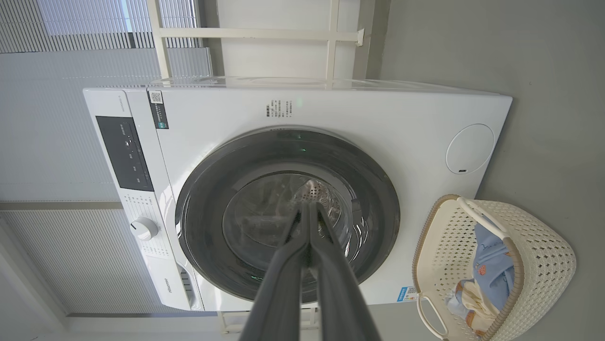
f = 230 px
the dark control panel size along longest axis (inches):
5.6
camera-to-dark control panel distance (inches):
16.7
